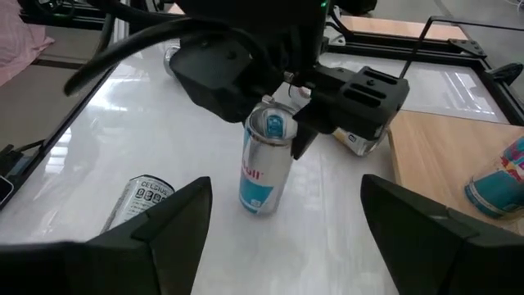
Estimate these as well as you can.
From the end effector fingertips to the blue can @ (264, 165) it is 0.141m.
